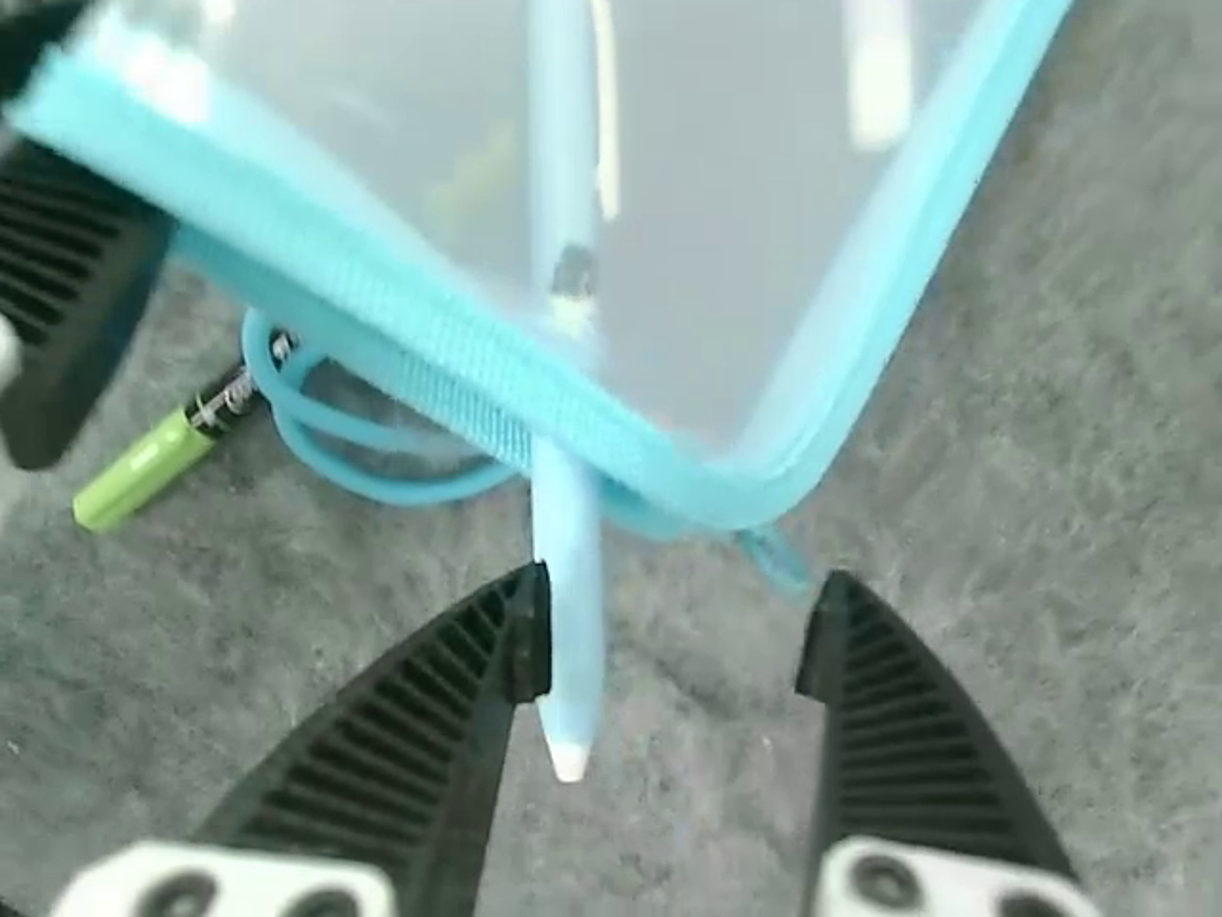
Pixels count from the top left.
### If you kept only the pixel columns with index above width / 2, would the green pen at (184, 438) still be visible?
Options: no | yes
no

### After rotating the frame by 180°, which direction from the light blue pen at (554, 71), right or left, would you look to find the green pen at (184, 438)?
Options: right | left
right

